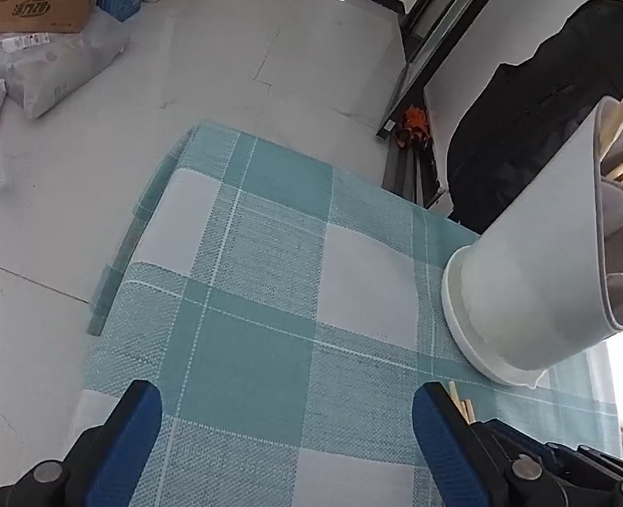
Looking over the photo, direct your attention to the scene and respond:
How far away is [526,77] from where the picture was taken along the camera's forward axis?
1.704 ft

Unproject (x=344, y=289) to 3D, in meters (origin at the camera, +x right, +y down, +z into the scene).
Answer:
(0.020, 0.022, 0.247)

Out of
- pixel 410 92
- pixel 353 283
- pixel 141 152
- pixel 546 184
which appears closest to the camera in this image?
pixel 546 184

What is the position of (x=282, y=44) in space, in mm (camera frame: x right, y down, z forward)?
(-91, -725, 1279)

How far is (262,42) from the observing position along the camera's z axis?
1.233 metres

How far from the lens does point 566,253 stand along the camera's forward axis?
0.181 metres

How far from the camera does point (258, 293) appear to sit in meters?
0.219

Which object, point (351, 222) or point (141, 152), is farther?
point (141, 152)

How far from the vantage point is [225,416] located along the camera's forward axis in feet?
0.573

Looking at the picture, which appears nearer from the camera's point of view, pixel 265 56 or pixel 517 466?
pixel 517 466

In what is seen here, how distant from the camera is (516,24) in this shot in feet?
2.841

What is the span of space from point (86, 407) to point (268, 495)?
0.091 m

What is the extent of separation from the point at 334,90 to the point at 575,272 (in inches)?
45.86

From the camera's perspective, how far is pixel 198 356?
7.29 inches

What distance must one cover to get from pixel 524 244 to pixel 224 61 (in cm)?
110.0

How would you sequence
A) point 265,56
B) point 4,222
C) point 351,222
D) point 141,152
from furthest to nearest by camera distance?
point 265,56 → point 141,152 → point 4,222 → point 351,222

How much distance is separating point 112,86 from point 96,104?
0.086 m

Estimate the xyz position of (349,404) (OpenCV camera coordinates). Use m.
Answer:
(0.021, 0.079, 0.206)

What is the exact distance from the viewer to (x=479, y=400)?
24.3 centimetres

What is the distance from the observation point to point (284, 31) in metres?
1.346

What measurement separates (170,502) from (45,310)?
535 mm

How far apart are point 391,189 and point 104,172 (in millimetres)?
672
